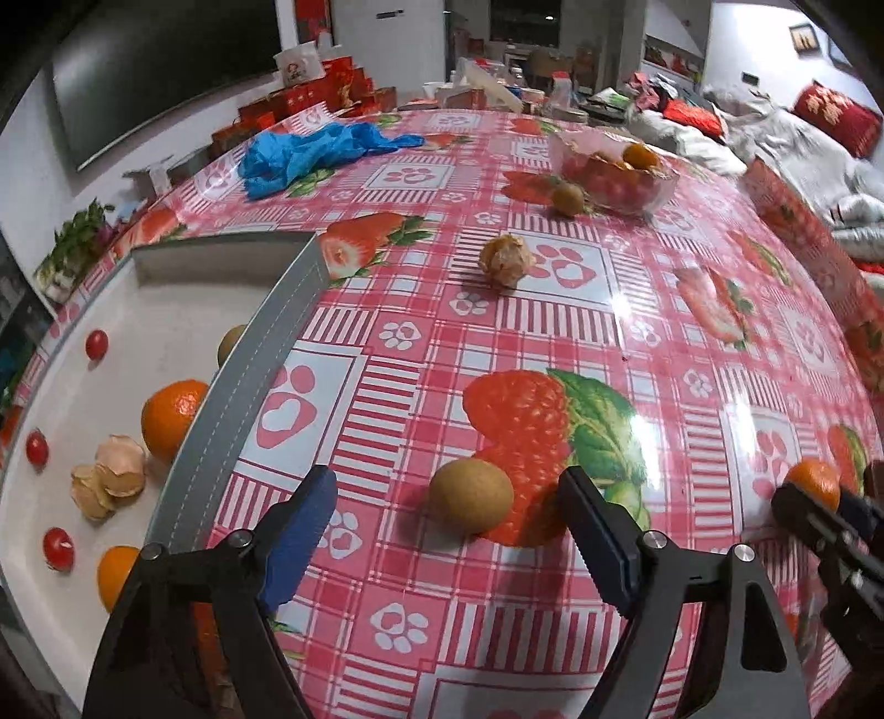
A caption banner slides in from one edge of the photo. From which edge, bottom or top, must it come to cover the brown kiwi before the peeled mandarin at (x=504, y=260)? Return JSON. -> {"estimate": "bottom"}
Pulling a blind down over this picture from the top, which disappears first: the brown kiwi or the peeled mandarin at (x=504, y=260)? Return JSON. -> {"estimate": "the peeled mandarin"}
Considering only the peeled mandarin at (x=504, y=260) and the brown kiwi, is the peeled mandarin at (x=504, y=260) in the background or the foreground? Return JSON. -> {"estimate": "the background"}
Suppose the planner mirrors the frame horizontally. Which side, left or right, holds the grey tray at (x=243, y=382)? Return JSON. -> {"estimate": "right"}
